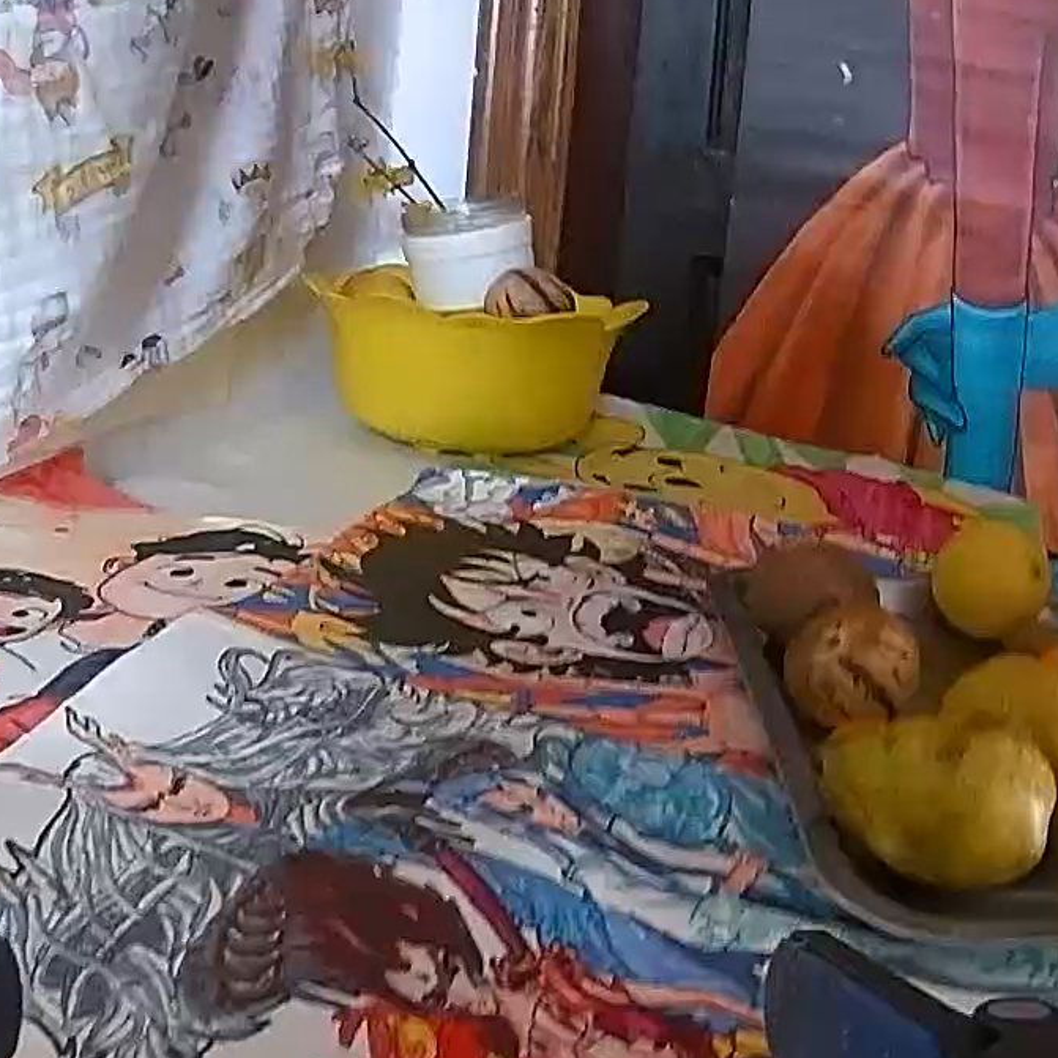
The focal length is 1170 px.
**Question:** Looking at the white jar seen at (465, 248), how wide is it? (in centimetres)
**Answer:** Just about 7.6 centimetres.

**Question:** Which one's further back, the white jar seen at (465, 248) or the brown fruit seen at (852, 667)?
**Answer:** The white jar is deeper.

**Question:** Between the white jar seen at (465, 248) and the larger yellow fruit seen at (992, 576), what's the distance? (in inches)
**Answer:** About 14.3 inches apart.

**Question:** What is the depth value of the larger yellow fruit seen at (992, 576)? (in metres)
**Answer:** That's 0.469 metres.

